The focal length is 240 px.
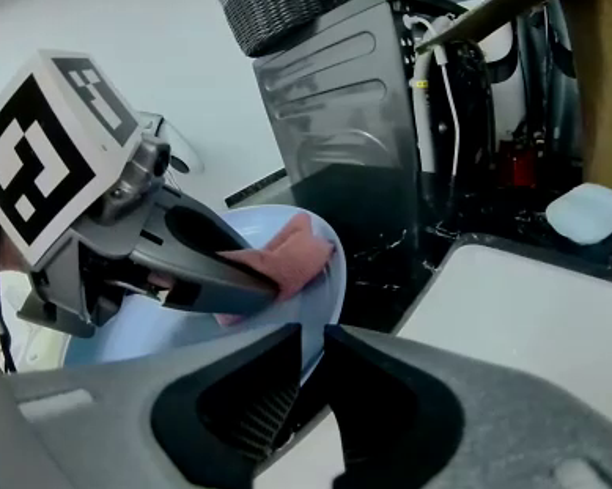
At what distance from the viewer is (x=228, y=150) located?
1.857 metres

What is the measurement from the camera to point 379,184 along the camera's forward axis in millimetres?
314

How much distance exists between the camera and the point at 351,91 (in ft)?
1.435

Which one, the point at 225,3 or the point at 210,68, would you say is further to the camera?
the point at 210,68

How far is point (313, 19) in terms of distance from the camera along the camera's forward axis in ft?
1.229

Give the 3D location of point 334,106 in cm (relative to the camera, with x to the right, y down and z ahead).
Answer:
(6.6, -32.2, 49.6)

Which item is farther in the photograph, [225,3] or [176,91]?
[176,91]

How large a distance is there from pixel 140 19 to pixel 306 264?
7.177ft

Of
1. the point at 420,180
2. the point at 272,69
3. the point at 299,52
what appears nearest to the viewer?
the point at 420,180

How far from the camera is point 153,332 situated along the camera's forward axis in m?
0.209

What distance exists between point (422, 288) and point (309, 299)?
0.278 ft

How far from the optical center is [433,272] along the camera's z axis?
173 mm

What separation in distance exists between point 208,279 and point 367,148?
48.3cm

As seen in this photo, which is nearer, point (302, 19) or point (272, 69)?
point (302, 19)

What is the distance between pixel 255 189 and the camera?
2.126 metres

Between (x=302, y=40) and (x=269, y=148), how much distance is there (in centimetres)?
173.7

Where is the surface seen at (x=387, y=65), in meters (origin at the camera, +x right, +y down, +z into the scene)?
(0.150, -0.322, 0.346)

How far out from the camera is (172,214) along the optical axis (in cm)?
14.7

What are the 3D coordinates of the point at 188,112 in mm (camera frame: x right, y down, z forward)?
(-919, -989, 1553)

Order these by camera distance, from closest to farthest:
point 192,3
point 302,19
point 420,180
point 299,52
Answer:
point 420,180
point 302,19
point 299,52
point 192,3

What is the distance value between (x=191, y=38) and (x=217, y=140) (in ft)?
2.828

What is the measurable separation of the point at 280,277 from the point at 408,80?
41.4 cm

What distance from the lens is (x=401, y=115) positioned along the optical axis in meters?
0.393
